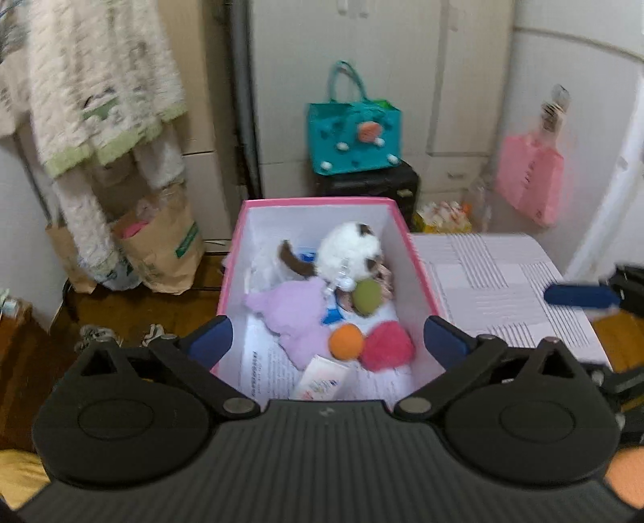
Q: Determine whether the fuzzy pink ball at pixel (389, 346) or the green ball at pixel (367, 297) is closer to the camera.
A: The fuzzy pink ball
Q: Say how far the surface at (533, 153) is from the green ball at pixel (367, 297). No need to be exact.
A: 97 cm
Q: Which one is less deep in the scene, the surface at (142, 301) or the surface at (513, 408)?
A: The surface at (513, 408)
